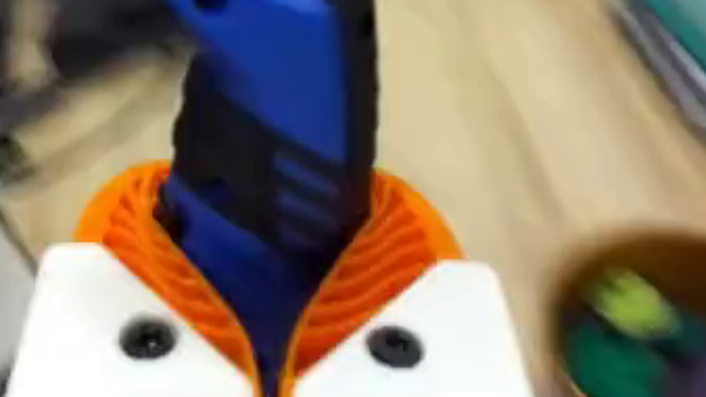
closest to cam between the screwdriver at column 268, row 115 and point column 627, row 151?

The closer one is the screwdriver at column 268, row 115.

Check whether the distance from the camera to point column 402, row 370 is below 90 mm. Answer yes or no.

no

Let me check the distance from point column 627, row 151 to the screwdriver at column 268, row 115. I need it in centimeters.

Looks like 56.6 cm.

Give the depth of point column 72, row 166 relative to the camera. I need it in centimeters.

70.4 cm from the camera.

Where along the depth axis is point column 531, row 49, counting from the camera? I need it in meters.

Depth: 0.743 m.

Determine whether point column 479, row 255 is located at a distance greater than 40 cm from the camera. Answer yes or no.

yes

